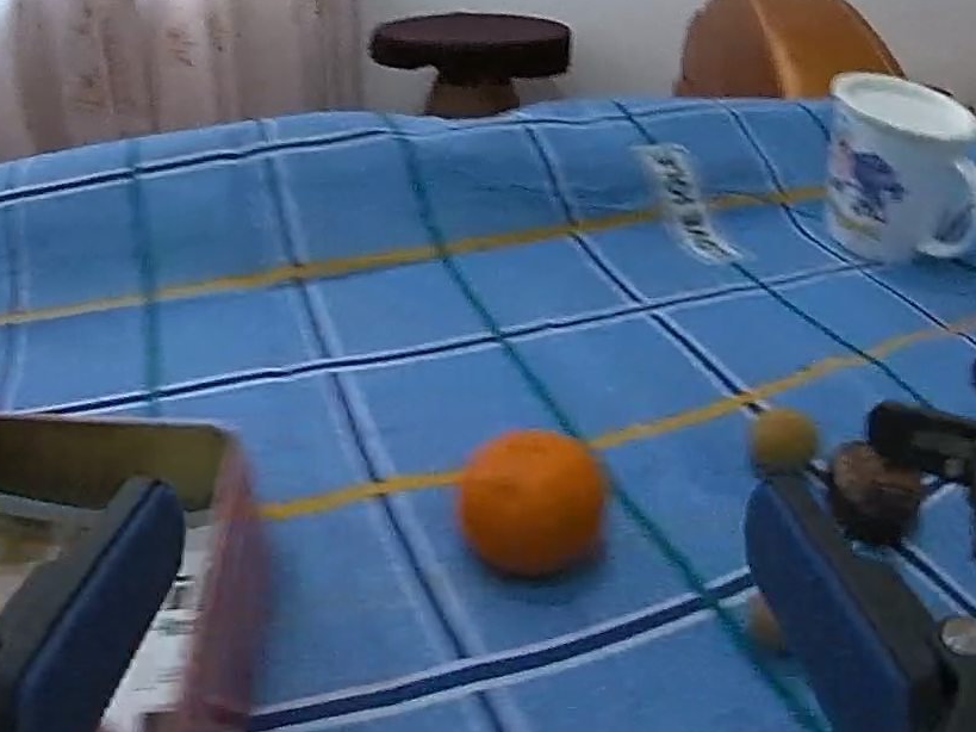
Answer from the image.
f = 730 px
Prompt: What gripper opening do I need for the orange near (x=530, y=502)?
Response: 44 millimetres

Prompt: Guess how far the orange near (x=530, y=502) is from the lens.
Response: That's 203 millimetres.

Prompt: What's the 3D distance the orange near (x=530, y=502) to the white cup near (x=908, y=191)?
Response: It's about 316 millimetres.

